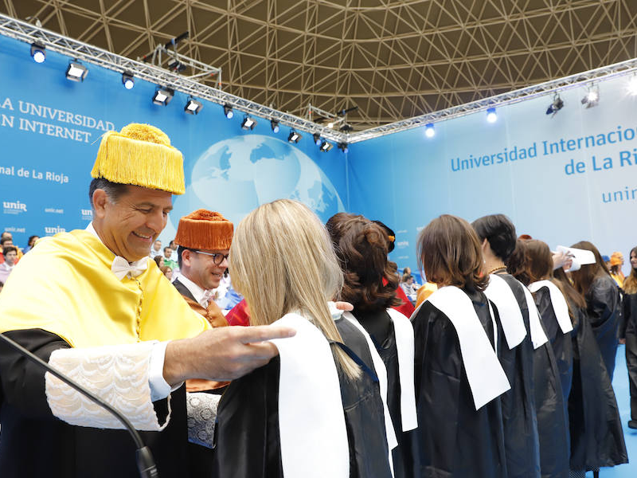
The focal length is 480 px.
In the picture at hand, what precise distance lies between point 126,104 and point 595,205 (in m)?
10.9

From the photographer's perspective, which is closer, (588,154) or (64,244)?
(64,244)

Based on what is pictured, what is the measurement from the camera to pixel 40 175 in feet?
27.9

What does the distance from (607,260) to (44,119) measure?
11.8m

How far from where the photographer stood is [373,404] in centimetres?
115

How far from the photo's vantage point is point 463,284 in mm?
2478

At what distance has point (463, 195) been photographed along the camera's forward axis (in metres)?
13.4

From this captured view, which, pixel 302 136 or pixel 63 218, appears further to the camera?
pixel 302 136

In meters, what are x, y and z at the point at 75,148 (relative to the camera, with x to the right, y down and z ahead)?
(-4.62, -1.72, 9.04)

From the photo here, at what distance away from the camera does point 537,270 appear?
364cm

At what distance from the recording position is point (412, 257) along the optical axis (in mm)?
14081

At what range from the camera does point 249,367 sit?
846 millimetres

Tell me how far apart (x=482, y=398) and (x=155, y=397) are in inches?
71.9

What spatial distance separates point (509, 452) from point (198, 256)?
203 cm

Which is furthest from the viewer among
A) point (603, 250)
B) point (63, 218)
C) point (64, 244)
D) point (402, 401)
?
point (603, 250)

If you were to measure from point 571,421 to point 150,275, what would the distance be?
368 centimetres

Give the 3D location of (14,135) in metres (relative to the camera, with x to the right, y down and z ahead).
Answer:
(-5.27, -1.80, 8.23)

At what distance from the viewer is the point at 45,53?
28.9 feet

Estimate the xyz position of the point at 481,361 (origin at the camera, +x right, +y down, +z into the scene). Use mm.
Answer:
(767, 576, 2283)

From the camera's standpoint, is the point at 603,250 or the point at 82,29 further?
the point at 82,29

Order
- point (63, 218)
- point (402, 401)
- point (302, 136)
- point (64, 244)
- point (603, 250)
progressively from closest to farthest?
point (64, 244) → point (402, 401) → point (63, 218) → point (603, 250) → point (302, 136)

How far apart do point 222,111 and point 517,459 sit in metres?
10.8

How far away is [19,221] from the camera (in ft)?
26.8
